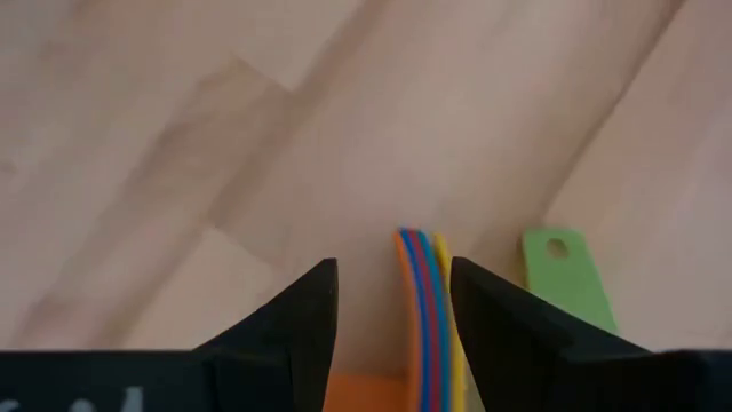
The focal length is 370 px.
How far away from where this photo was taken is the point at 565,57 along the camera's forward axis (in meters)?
0.18

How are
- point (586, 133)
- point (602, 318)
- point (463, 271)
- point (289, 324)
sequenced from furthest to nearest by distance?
point (586, 133)
point (602, 318)
point (463, 271)
point (289, 324)

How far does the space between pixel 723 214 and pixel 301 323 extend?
0.20m

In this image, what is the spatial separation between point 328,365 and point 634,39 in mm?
206

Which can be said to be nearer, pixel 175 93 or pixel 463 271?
pixel 463 271

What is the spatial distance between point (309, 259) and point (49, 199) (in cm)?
13.8

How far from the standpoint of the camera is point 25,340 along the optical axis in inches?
7.05

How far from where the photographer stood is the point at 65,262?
183mm

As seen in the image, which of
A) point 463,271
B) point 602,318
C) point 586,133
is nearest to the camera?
point 463,271

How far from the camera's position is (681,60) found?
0.18 meters

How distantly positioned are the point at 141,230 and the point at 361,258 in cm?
11.0

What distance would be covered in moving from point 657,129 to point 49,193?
30.1 cm

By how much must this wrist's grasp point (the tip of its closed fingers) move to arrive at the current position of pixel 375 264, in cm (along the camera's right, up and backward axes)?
(-0.4, -0.9, -6.5)

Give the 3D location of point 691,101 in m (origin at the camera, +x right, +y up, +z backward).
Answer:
(0.157, 0.050, -0.174)

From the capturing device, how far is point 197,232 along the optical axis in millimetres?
181

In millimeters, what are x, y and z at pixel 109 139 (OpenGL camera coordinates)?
(-130, 35, -190)

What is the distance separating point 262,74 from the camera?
0.19 metres

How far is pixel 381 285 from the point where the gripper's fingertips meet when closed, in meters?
0.07

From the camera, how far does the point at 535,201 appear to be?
173 mm

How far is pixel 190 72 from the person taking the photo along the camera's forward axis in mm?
191

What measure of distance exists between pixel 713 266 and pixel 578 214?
0.203ft

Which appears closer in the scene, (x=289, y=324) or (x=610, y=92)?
(x=289, y=324)

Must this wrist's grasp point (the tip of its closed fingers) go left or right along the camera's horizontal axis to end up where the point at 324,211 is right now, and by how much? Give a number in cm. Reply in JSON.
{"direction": "left", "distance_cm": 2.8}

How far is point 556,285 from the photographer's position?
15.6 centimetres

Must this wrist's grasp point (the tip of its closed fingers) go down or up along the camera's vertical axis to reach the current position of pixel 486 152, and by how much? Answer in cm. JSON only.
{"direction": "up", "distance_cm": 4.4}

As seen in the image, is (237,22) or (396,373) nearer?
(396,373)

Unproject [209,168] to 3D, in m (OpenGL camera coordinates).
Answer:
(-0.075, 0.019, -0.184)
